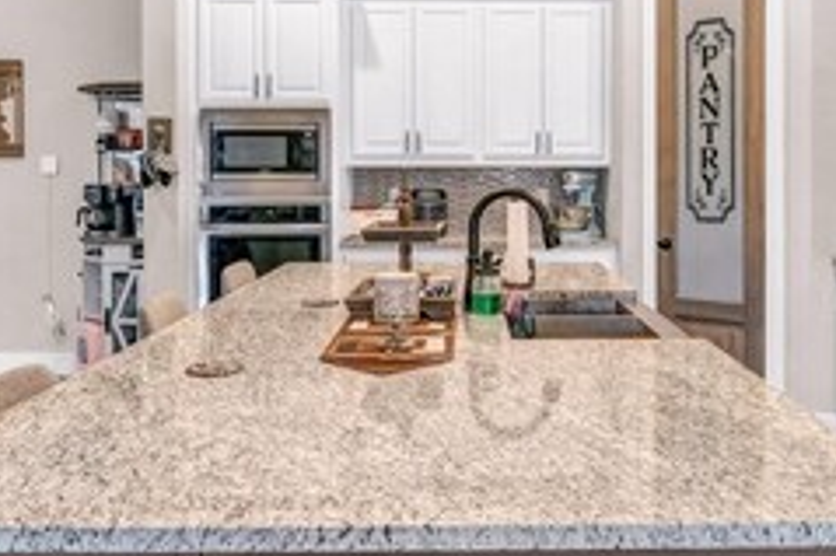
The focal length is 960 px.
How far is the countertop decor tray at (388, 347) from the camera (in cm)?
191.5
